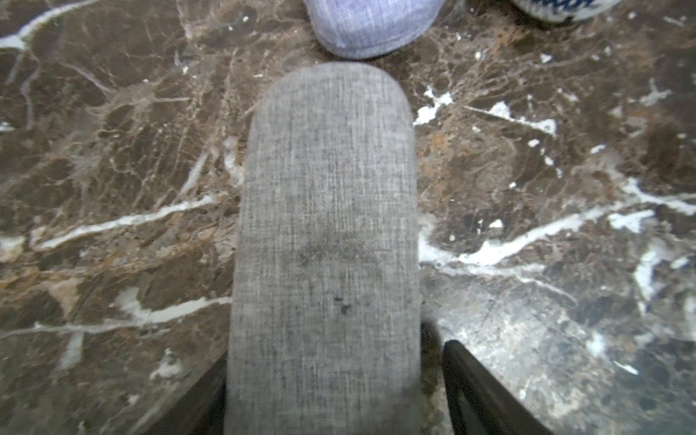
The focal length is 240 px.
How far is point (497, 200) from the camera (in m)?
0.111
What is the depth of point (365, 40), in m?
0.101
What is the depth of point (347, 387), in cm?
6.4
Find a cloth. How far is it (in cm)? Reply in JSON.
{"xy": [324, 358], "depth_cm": 6.4}
